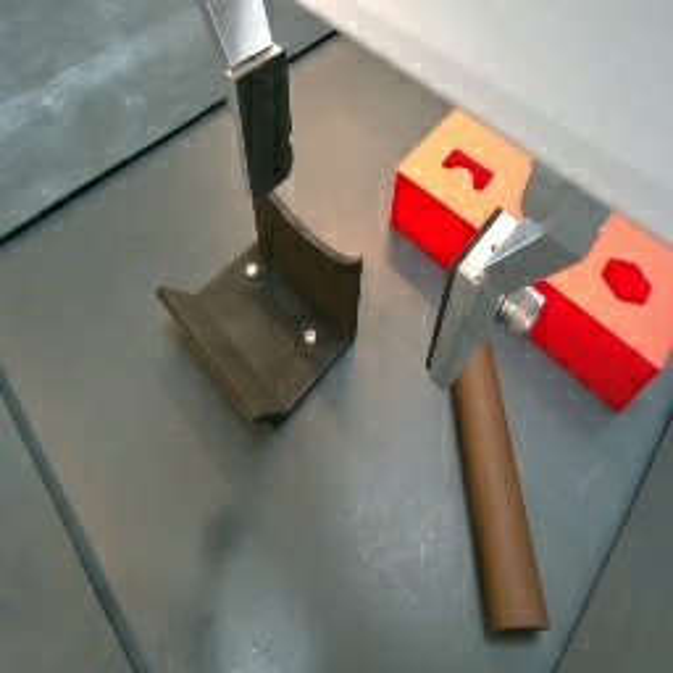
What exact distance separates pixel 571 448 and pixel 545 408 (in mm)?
28

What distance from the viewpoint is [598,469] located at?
29.7 centimetres

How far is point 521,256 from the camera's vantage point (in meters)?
0.099

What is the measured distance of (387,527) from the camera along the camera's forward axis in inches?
10.98

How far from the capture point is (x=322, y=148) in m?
0.454

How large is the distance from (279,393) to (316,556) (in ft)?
0.306

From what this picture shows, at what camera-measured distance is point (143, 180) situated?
428 millimetres

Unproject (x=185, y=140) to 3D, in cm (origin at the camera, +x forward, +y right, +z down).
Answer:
(45.7, -16.1, -16.4)

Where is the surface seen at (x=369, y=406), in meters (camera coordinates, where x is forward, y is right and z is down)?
(0.318, 0.031, 0.041)

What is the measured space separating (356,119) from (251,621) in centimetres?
40.1

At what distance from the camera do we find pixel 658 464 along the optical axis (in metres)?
0.288

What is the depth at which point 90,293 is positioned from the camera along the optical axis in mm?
364

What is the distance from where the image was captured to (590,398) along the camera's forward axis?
322mm

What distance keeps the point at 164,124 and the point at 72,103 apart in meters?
0.087

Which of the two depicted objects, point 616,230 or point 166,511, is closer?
point 166,511

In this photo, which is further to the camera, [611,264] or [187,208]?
[187,208]

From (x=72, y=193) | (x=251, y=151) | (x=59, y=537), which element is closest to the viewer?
(x=251, y=151)

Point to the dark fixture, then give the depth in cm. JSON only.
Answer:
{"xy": [264, 322], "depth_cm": 34.3}
